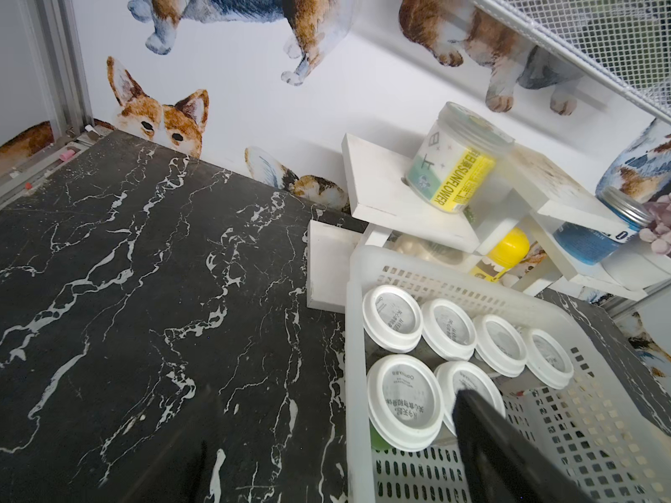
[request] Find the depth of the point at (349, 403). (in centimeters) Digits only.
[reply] 20.1
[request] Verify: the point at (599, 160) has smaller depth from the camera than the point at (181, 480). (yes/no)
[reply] no
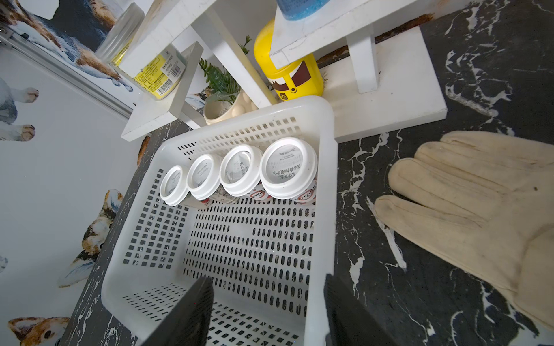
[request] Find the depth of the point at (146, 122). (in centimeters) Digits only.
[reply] 31.4
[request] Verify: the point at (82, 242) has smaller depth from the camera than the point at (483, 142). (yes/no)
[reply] no
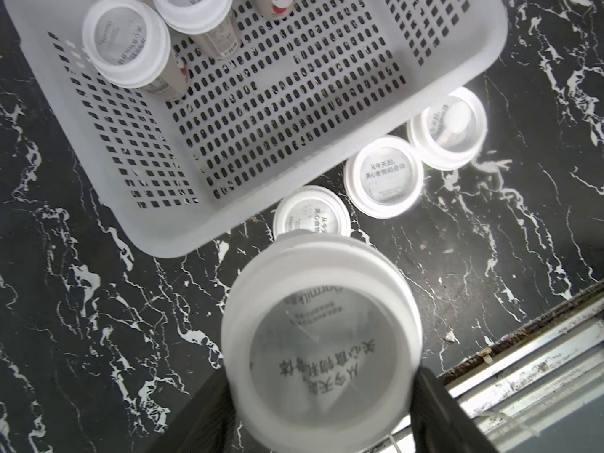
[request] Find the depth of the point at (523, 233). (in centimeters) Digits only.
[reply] 30.9
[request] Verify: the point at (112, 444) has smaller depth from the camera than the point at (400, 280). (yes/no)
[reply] no
